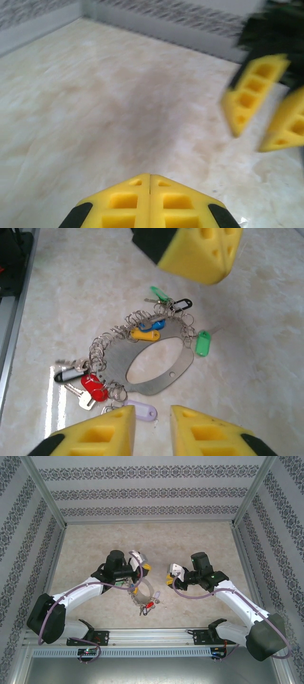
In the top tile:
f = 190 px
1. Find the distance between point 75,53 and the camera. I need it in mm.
508
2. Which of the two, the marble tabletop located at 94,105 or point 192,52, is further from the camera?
point 192,52
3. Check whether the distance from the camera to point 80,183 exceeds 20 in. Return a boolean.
false
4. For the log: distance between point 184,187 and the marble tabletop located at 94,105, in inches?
13.2
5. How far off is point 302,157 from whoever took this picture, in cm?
34.9
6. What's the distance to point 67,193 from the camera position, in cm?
26.4
